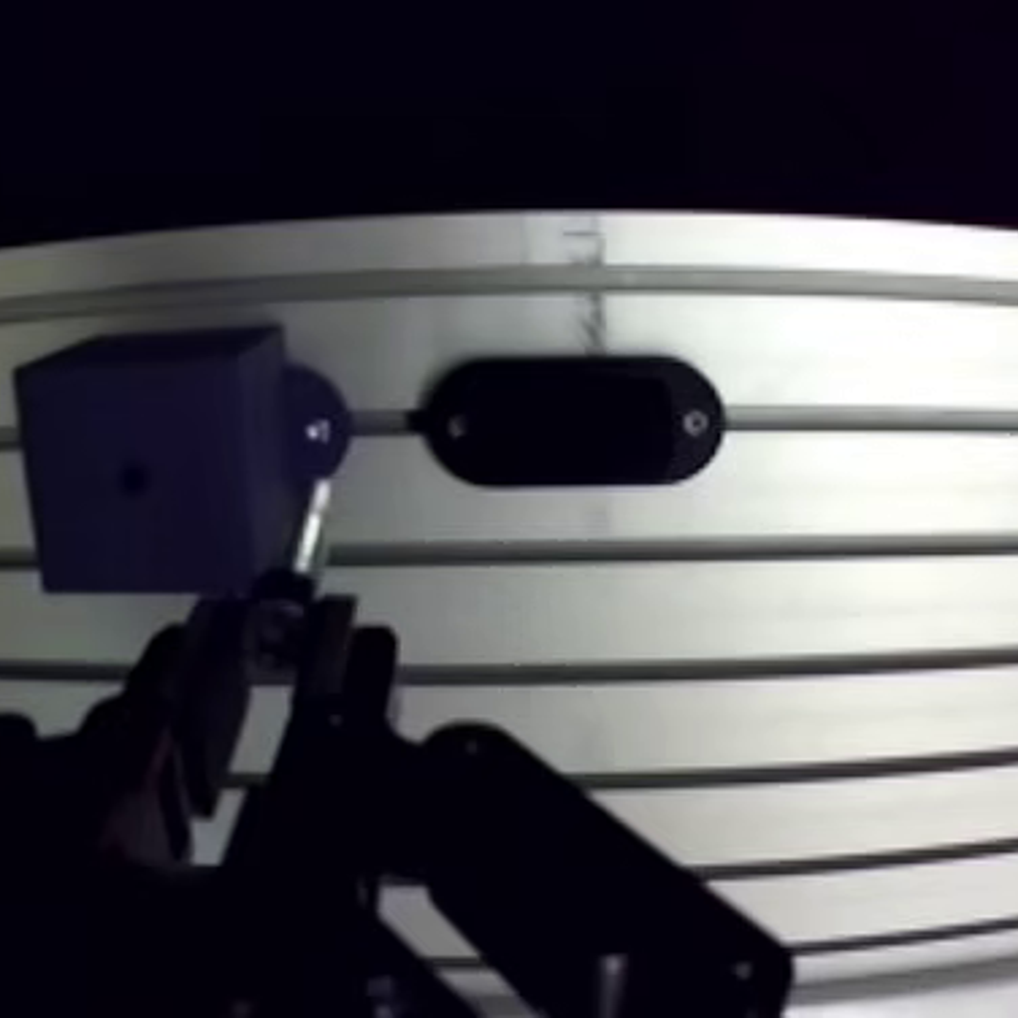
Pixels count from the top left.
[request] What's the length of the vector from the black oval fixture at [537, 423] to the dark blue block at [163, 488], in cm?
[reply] I'd say 12.8 cm.
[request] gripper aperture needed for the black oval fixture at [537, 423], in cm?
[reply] Somewhere near 4.4 cm.
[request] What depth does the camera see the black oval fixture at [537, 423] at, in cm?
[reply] The depth is 35.4 cm.
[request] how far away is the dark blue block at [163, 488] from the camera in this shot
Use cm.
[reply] Its depth is about 30.7 cm.
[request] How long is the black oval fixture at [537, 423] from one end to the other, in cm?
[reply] Roughly 10.8 cm at its longest.
